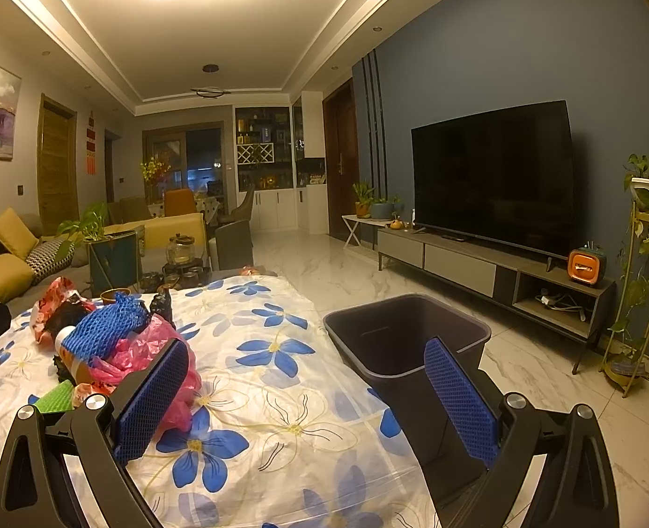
<question>Identify whichever of the dark bin @ [405, 339] and pixel [308, 88] lies farther from the camera.</question>
<answer>pixel [308, 88]</answer>
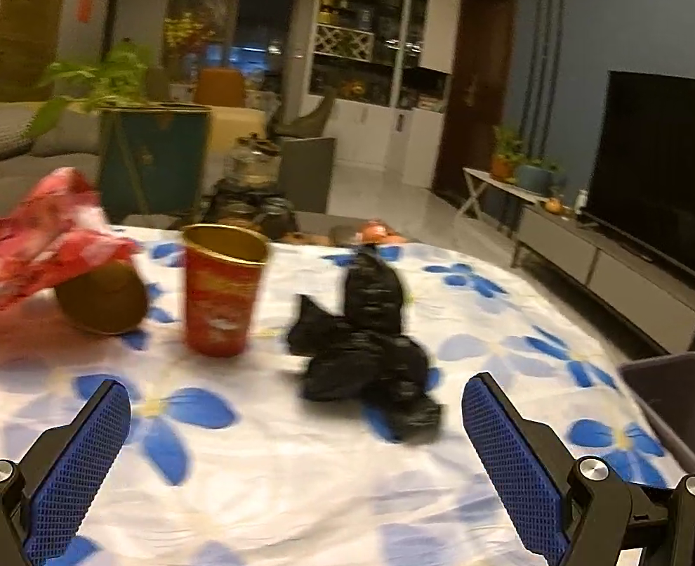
<question>Identify whichever of the desk @ [302, 522] and the black bag @ [366, 361] lies farther from the camera.</question>
<answer>the black bag</answer>
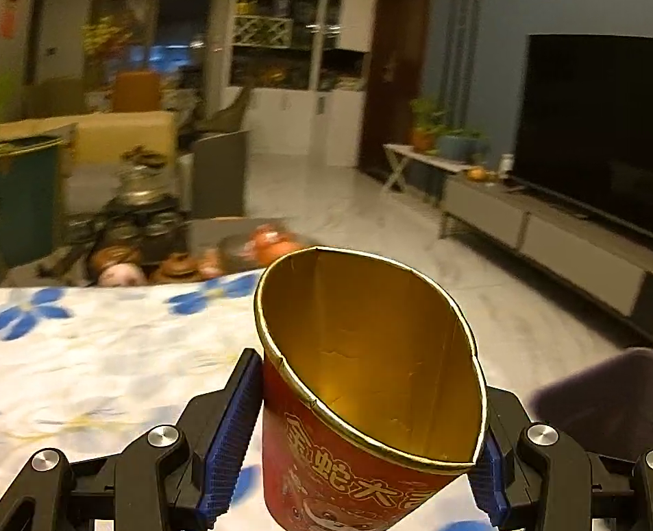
<question>Identify whichever of the tabletop @ [98, 366] and pixel [506, 125] lies farther from the camera.</question>
<answer>pixel [506, 125]</answer>
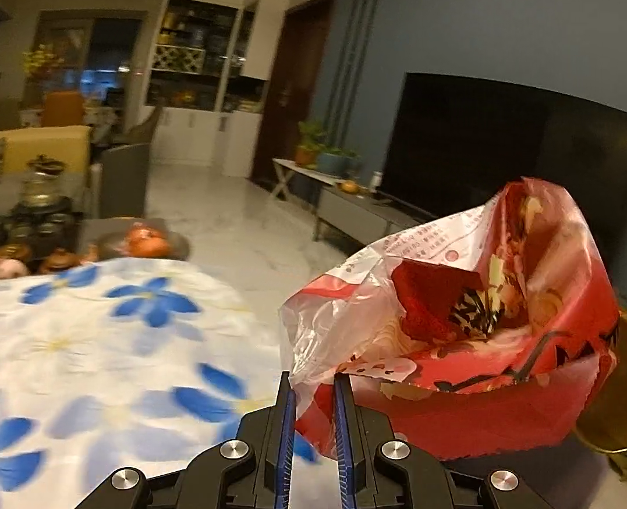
<question>Identify whichever of the red plastic wrapper @ [466, 321] and pixel [384, 130] lies farther from the camera.</question>
<answer>pixel [384, 130]</answer>
